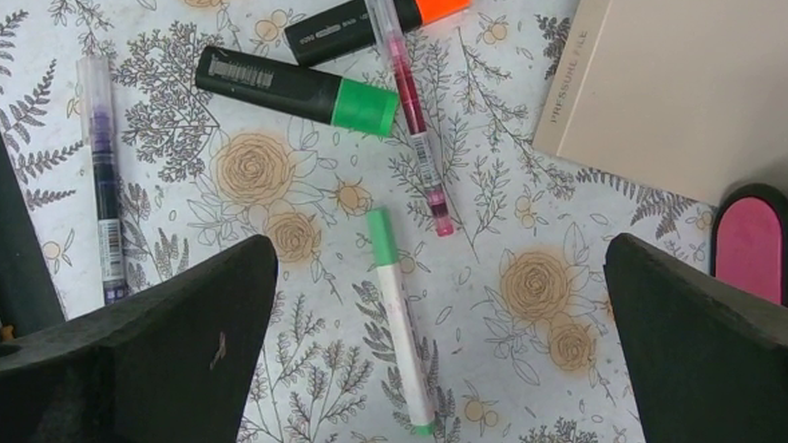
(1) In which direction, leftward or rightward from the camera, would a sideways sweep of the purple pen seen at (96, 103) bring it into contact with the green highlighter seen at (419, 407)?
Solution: rightward
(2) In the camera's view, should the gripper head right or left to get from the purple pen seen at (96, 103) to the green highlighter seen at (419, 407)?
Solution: right
